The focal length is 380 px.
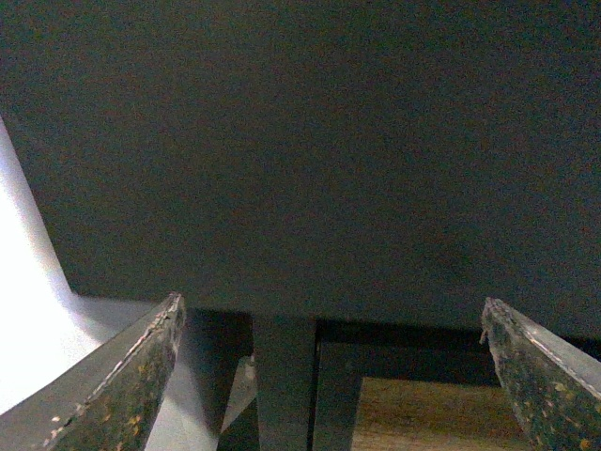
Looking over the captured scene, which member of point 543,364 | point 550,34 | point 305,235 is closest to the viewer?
point 543,364

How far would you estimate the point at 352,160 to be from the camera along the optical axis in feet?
0.712

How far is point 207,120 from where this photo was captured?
21.3 cm

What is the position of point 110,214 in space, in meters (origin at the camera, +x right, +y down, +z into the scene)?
(-0.127, -0.010, 0.249)

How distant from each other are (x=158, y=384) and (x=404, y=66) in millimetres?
179

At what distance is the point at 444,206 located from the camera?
22.5cm

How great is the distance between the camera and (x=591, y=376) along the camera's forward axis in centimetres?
7.0

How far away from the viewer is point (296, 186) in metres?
0.228

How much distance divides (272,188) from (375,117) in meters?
0.073

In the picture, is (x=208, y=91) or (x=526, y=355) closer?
(x=526, y=355)

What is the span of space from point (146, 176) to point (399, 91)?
0.157 meters

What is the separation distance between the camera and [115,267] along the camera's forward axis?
0.269 metres

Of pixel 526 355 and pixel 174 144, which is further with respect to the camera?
pixel 174 144

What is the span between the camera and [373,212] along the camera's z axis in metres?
0.232

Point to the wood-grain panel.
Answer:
[422,413]

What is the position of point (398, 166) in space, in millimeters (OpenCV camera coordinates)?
(57, -37, 216)

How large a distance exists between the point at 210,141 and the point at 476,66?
148 millimetres

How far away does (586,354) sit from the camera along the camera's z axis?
7.6 centimetres
